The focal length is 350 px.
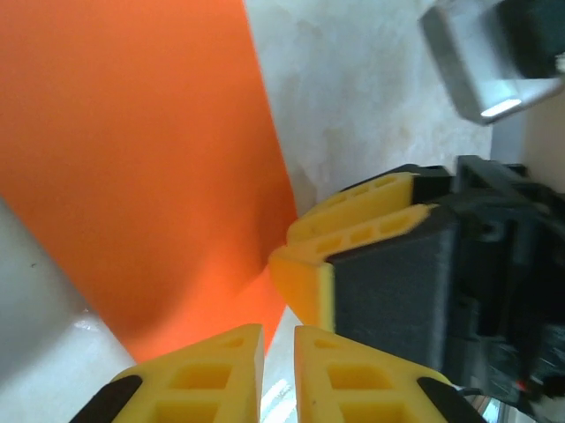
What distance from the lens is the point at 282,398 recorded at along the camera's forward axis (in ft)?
0.60

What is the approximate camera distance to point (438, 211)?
0.10 metres

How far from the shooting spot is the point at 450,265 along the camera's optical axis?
0.10 metres

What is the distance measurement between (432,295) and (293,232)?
6.3 cm

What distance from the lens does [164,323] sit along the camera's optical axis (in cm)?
11.9

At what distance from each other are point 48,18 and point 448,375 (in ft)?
0.48

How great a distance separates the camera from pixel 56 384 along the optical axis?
0.322ft

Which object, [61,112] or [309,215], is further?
[309,215]

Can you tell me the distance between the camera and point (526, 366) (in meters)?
0.10

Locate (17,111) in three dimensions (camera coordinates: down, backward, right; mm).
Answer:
(-24, -81, -61)

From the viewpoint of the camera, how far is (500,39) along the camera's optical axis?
0.09 m

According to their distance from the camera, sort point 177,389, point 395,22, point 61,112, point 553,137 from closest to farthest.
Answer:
point 177,389, point 61,112, point 553,137, point 395,22

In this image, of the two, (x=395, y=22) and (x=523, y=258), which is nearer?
(x=523, y=258)

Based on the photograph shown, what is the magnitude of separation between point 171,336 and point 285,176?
80 mm

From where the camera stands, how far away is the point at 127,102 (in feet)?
0.32

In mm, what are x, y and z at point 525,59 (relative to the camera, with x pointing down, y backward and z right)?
(-41, -91, 66)

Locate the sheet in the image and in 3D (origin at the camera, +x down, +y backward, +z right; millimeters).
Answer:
[142, 159], at (-17, -105, -41)

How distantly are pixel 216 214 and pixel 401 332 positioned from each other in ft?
0.24
